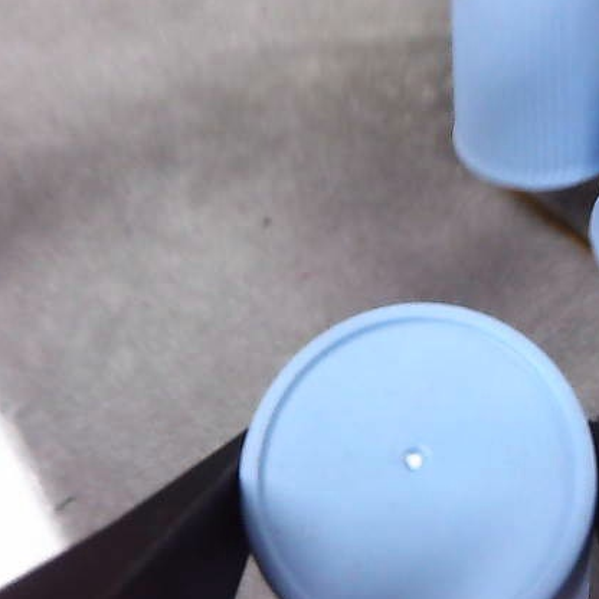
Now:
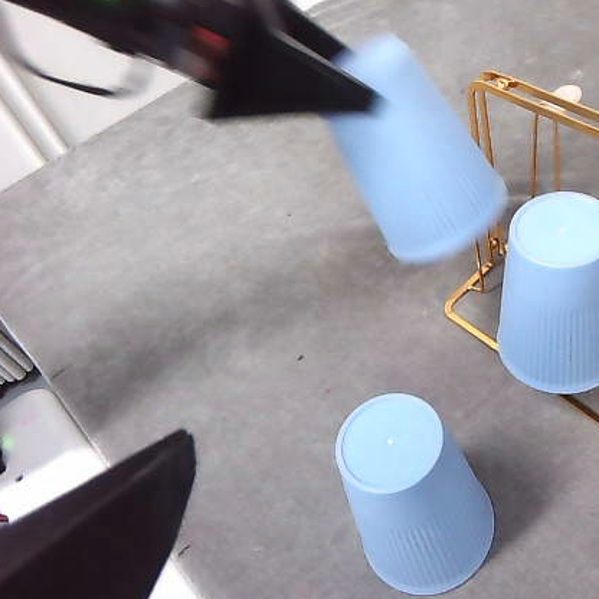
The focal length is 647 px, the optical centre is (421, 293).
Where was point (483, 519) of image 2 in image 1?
hidden
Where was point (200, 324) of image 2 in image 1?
[123, 160]
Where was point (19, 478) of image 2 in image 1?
out of view
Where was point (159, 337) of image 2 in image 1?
[61, 174]
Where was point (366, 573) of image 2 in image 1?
hidden
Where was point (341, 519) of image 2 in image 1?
hidden
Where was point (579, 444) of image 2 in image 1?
out of view
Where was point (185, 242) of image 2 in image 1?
[112, 41]
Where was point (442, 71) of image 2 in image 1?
out of view
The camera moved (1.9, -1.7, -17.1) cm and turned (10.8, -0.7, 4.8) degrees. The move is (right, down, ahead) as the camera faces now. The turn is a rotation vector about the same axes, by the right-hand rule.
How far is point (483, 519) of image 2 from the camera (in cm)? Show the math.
In image 1: hidden, so can't triangulate
Depth ≈ 37.8 cm
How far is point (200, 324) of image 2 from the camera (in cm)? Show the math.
In image 1: (123, 160)
Lens distortion: small
Corrected for the turn = (123, 160) rotated by (-10.8, 0.7, -4.8) degrees = (133, 308)
Parallax in x = 133 − 200 = -67 px
Pixels from centre = 133 − 421 = -288 px
Depth = (focal length × move right − pixels from centre × move ahead) ÷ parallax = (647 × 1.9 − (-288) × (-17.1)) ÷ (-67) = (1229.3 − 4924.8) ÷ (-67) = -3695.5 ÷ (-67) = 55.2 cm
